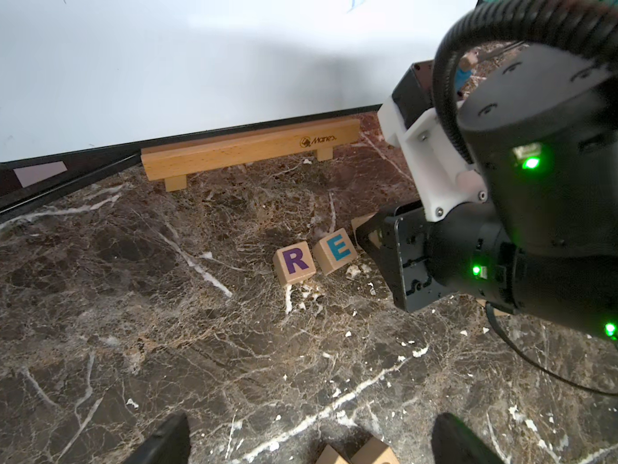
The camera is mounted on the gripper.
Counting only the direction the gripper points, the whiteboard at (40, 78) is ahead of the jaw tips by 14.8 centimetres.
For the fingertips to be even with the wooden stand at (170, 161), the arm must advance 17.6 centimetres.
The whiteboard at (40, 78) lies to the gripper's left.
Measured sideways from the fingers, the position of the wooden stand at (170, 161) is 10.5 centimetres left.
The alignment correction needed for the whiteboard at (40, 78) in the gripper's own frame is 16.4 centimetres left and 9.8 centimetres up.
